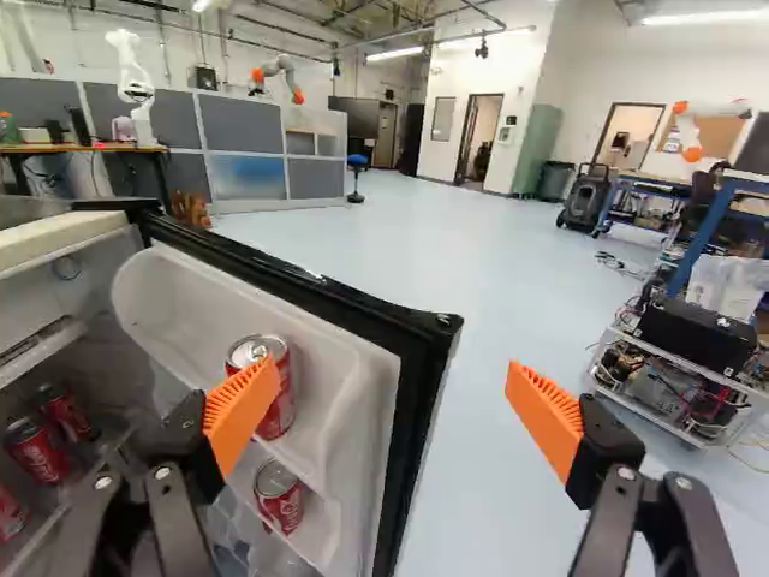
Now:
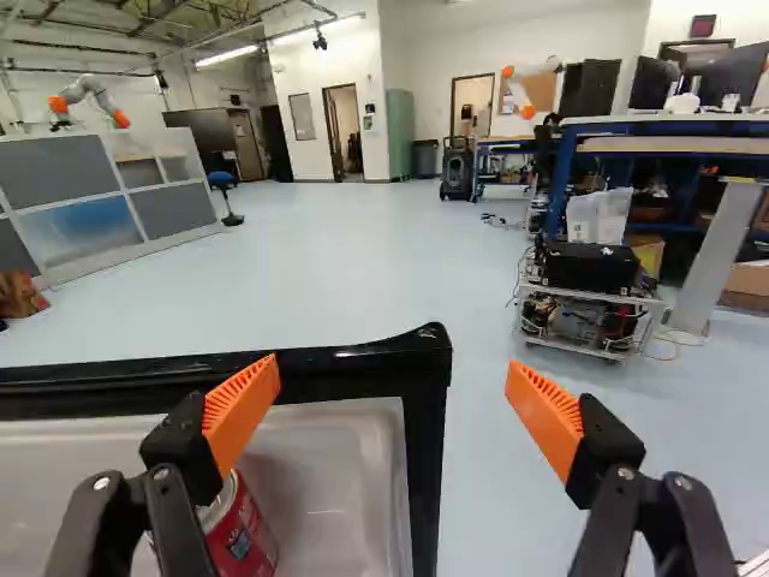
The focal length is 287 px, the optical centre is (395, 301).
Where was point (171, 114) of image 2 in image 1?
[335, 99]
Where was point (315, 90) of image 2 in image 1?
[462, 95]
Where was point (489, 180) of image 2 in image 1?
[621, 218]
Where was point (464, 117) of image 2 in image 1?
[615, 145]
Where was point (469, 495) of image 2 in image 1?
[477, 494]
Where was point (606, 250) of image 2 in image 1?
[722, 321]
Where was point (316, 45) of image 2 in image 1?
[477, 52]
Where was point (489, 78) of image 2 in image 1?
[657, 110]
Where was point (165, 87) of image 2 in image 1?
[337, 74]
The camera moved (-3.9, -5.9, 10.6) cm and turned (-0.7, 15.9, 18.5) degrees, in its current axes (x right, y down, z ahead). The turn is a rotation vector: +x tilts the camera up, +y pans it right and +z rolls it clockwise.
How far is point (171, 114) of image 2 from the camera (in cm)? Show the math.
In image 1: (335, 99)
Lens distortion: small
With the camera's turn undone = (335, 99) rotated by (0.7, -15.9, -18.5) degrees = (170, 112)
Shift in y = 112 - 114 = -2 px, too small to triangulate
Depth: about 622.6 cm
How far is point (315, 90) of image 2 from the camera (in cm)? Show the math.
In image 1: (462, 95)
Lens distortion: small
With the camera's turn undone = (462, 95) rotated by (0.7, -15.9, -18.5) degrees = (313, 90)
Shift in x = 313 - 315 = -2 px, too small to triangulate
Depth: about 642.8 cm
